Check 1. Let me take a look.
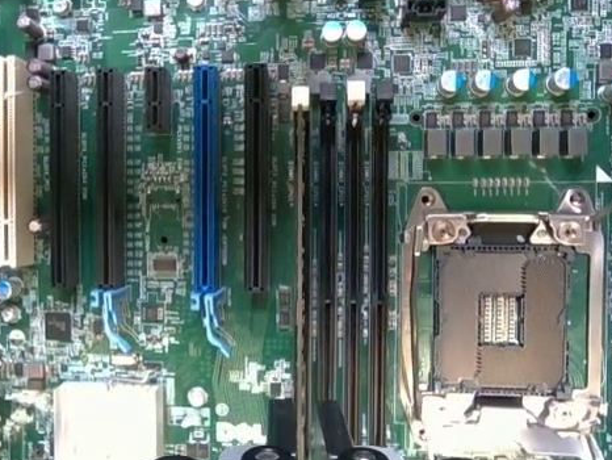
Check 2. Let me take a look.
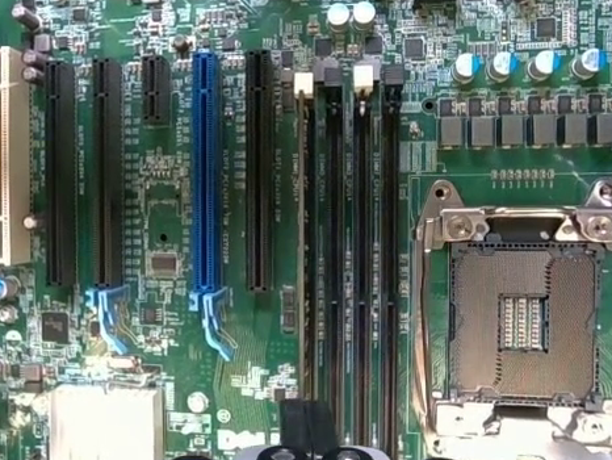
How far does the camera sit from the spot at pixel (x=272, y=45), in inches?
about 8 inches

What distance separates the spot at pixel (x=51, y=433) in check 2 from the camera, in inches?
about 8 inches

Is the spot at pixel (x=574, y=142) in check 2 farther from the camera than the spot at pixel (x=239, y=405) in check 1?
no

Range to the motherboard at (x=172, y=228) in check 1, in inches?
about 8 inches

